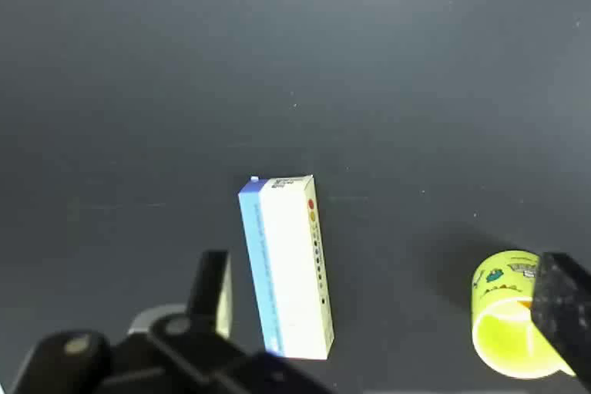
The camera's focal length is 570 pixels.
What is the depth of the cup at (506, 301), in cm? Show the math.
Real size ≈ 12.3 cm
Edges: (492, 255), (529, 379)
Size in pixels = √((529 - 492)² + (379 - 255)²) = 129 px
Distance from the camera = focal length × real size / size in pixels = 570 × 12.3 / 129 = 54.3 cm
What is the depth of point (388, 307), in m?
0.645
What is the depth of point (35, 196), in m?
0.726
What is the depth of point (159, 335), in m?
0.112
